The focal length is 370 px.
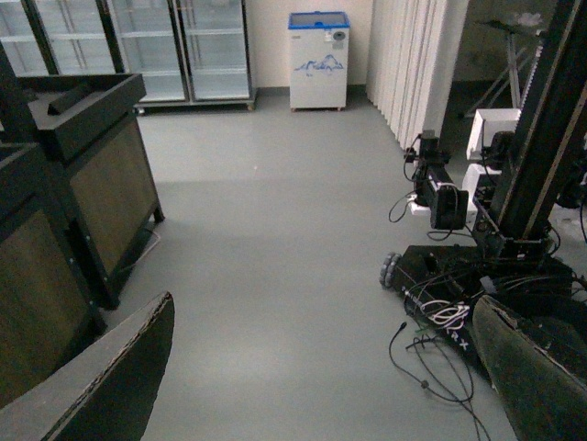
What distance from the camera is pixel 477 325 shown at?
10.0 centimetres

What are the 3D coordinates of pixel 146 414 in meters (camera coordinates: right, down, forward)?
(-0.035, 0.045, 0.086)

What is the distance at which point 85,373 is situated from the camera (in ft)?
0.23

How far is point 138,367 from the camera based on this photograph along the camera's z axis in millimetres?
80

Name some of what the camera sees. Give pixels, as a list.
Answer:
- small freezer [318, 47]

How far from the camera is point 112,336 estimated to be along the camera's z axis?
3.10 inches

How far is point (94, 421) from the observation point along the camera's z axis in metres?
0.07

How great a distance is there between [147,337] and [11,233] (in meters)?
1.02

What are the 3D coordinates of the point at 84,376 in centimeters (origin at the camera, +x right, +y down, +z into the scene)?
(-3.9, 2.8, 6.8)

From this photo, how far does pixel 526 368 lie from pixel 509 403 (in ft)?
0.04

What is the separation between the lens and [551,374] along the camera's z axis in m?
0.07

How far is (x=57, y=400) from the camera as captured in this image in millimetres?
63

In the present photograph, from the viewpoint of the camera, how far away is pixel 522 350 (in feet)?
0.27
